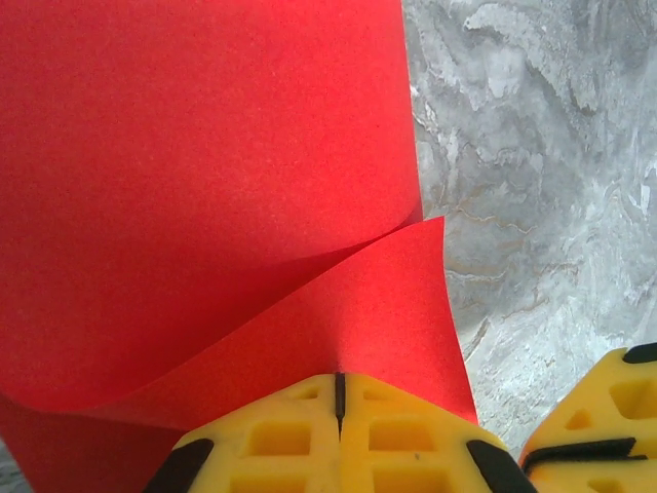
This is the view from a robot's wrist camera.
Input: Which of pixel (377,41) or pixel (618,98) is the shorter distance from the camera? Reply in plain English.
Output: Pixel (377,41), it seems.
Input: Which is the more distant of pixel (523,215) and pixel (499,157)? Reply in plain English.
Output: Pixel (523,215).
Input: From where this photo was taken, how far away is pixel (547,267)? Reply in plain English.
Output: Its depth is about 18.1 centimeters.
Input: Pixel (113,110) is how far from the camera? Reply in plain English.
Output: 5.7 centimeters from the camera.
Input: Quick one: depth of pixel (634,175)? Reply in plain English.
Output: The camera is 25.9 centimeters from pixel (634,175).
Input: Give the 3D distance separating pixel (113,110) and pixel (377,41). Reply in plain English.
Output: My estimate is 5.6 centimeters.
